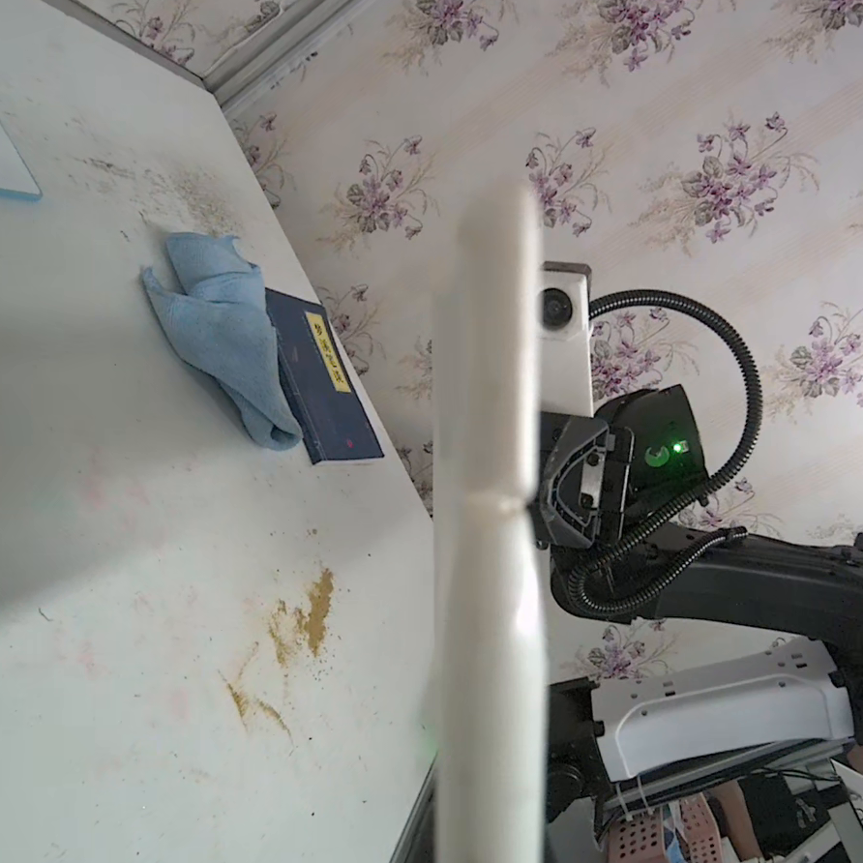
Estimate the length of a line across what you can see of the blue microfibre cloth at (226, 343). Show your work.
Real size ≈ 7.5 cm
Opposite edges: (186, 362), (270, 323)
Apparent size = √((270 − 186)² + (362 − 323)²) = 93 px
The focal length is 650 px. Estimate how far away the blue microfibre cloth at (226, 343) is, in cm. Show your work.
Distance from the camera = focal length × real size ÷ apparent size = 650 × 7.5 ÷ 93 = 52.4 cm
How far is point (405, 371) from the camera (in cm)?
88.6
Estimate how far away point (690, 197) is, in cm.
78.4
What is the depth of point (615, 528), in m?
0.396
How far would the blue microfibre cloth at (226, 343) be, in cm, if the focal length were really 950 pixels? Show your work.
Distance from the camera = focal length × real size ÷ apparent size = 950 × 7.5 ÷ 93 = 76.6 cm
